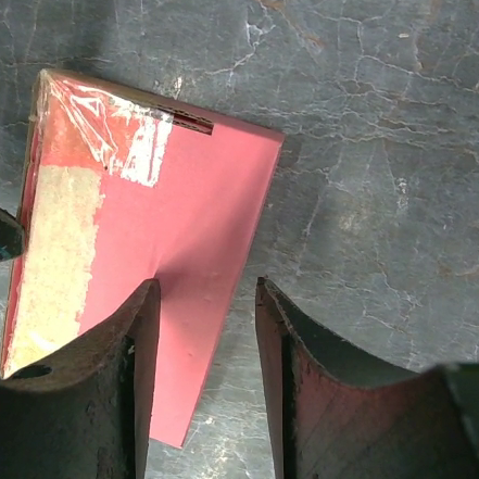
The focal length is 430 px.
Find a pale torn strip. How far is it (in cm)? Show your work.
Location: (60, 253)
Edges: (24, 268), (90, 280)
Size in the image = √((90 − 24)² + (280 − 268)²) = 67 px
True size ≈ 2.6 cm
Distance = focal length × true size / size in the image = 430 × 2.6 / 67 = 16.7 cm
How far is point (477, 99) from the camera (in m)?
0.14
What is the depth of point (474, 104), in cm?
14.2
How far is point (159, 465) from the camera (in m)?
0.21
